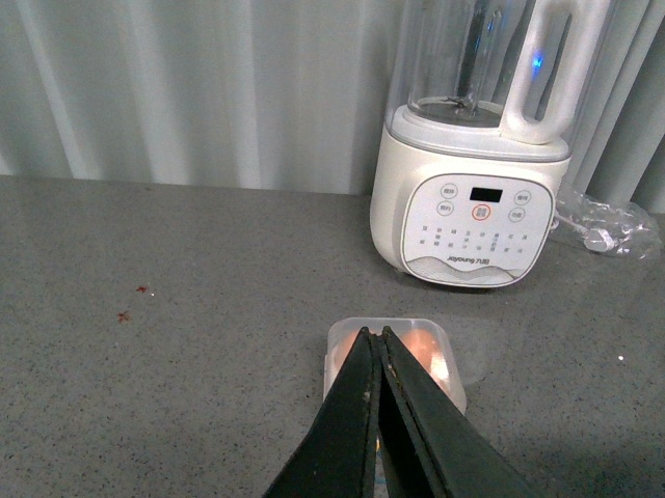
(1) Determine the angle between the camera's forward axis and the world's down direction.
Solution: ~59 degrees
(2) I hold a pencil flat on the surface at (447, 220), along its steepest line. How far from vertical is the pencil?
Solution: ~0 degrees
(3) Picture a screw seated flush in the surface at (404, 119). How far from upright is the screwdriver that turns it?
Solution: ~21 degrees
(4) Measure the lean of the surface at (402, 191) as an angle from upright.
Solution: ~10 degrees
